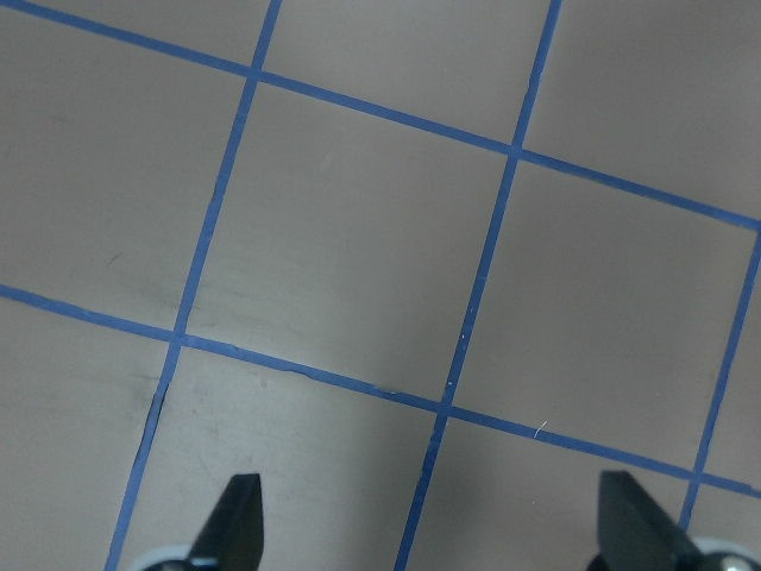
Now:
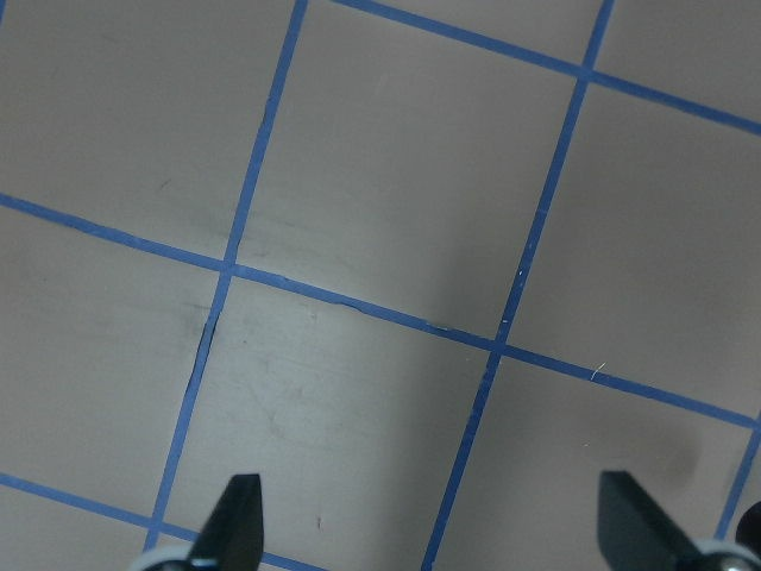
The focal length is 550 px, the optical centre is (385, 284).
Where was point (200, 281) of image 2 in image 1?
[149, 351]
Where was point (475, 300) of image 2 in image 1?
[420, 363]
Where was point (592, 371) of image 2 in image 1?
[535, 429]
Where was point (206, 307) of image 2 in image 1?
[155, 377]
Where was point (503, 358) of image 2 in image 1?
[449, 419]
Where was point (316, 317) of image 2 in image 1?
[266, 384]
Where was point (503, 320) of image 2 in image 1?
[448, 382]
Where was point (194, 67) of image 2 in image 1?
[146, 146]
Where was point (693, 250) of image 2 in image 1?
[622, 311]
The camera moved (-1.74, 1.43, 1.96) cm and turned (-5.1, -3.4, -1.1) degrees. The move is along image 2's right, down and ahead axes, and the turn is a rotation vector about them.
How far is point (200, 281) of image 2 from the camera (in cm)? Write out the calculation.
In image 1: (149, 351)
Lens distortion: small
Corrected for the turn = (149, 351) rotated by (5.1, 3.4, 1.1) degrees = (187, 297)
Disparity in y = 297 - 281 = 16 px
Pixels from centre = 297 - 284 = 13 px
Depth = (focal length * move down - pixels from centre * move ahead) / disparity = (550 * 1.43 - 13 * 1.96) / 16 = (786.5 - 25.48) / 16 = 761.02 / 16 = 47.6 cm
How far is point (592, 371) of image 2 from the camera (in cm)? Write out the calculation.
In image 1: (535, 429)
Lens distortion: small
Corrected for the turn = (535, 429) rotated by (5.1, 3.4, 1.1) degrees = (565, 383)
Disparity in x = 565 - 592 = -27 px
Pixels from centre = 565 - 385 = 180 px
Depth = (focal length * move right - pixels from centre * move ahead) / disparity = (550 * (-1.74) - 180 * 1.96) / (-27) = (-957 - 352.8) / (-27) = -1309.8 / (-27) = 48.5 cm
